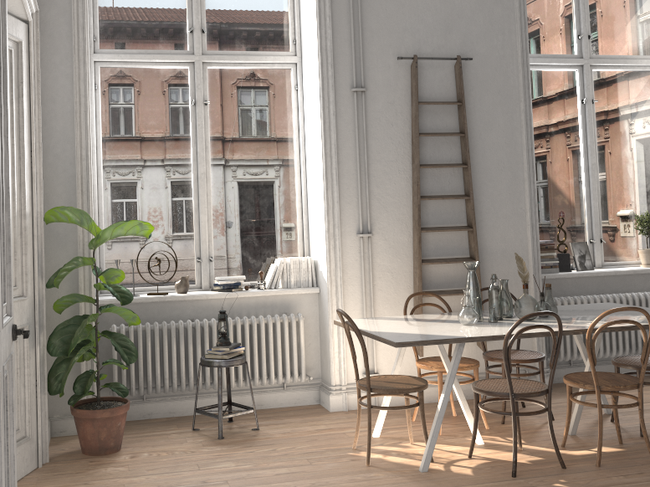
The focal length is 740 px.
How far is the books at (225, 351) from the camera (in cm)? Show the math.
Edges: (205, 354), (244, 350)
Physical span ≈ 29.0 cm
Span in pixels = √((244 − 205)² + (354 − 350)²) = 39 px
Depth = focal length × physical span ÷ span in pixels = 740 × 29.0 ÷ 39 = 550.3 cm
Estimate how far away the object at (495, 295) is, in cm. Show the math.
Edges: (493, 273), (495, 322)
Physical span ≈ 32.0 cm
Span in pixels = √((495 − 493)² + (322 − 273)²) = 49 px
Depth = focal length × physical span ÷ span in pixels = 740 × 32.0 ÷ 49 = 483.3 cm
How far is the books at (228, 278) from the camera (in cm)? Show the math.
Edges: (214, 278), (245, 278)
Physical span ≈ 25.3 cm
Span in pixels = 245 − 214 = 31 px
Depth = focal length × physical span ÷ span in pixels = 740 × 25.3 ÷ 31 = 603.9 cm
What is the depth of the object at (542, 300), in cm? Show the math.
Edges: (544, 275), (548, 310)
Physical span ≈ 23.6 cm
Span in pixels = √((548 − 544)² + (310 − 275)²) = 35 px
Depth = focal length × physical span ÷ span in pixels = 740 × 23.6 ÷ 35 = 499.0 cm
